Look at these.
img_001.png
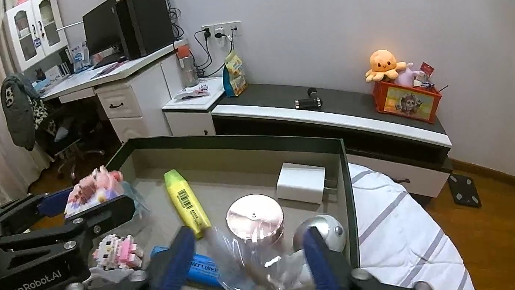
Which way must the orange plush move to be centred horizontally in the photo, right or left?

Left

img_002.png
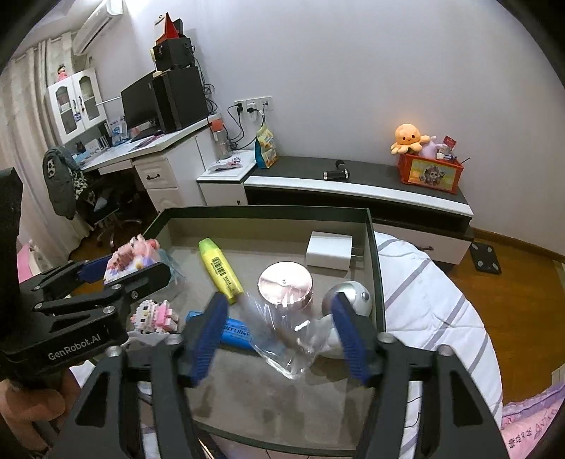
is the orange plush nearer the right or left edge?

Right

